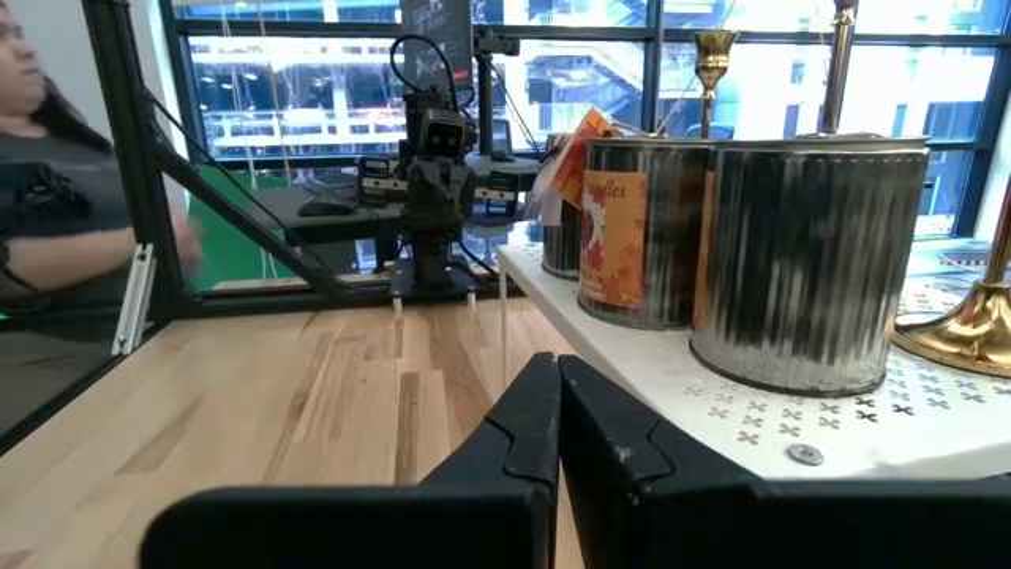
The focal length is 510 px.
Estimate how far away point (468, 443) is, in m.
0.07
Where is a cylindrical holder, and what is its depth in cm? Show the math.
Pixel: (812, 198)
Edges: (794, 392), (821, 137)
Span in pixels = sqrt((821 - 794)**2 + (392 - 137)**2) = 256 px
Real span ~ 9.3 cm
Depth = focal length * real span / span in pixels = 510 * 9.3 / 256 = 18.5 cm
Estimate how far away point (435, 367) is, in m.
0.56
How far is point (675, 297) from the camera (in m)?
0.25
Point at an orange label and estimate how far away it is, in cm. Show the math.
Pixel: (612, 239)
Edges: (611, 303), (614, 172)
Span in pixels = sqrt((614 - 611)**2 + (303 - 172)**2) = 131 px
Real span ~ 6.6 cm
Depth = focal length * real span / span in pixels = 510 * 6.6 / 131 = 25.7 cm
